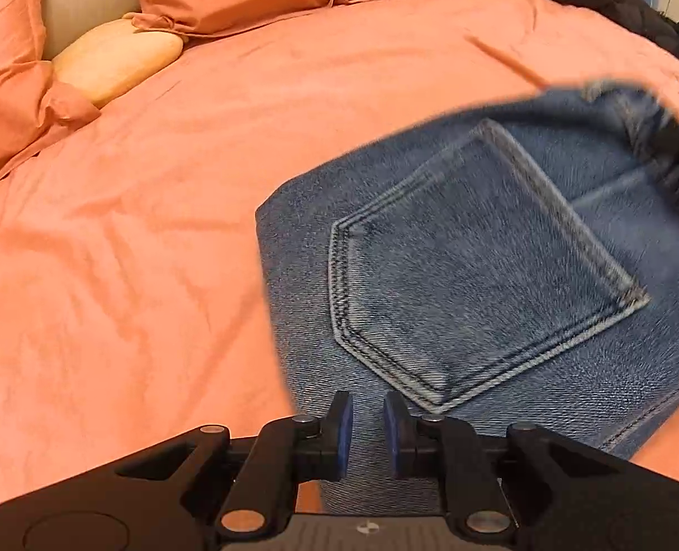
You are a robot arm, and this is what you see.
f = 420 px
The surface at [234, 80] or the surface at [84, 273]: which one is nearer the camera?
The surface at [84, 273].
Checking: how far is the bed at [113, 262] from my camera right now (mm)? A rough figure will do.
About 318 mm.
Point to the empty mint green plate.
I can't answer that: there isn't an empty mint green plate in the photo.
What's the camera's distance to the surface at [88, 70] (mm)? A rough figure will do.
About 491 mm.
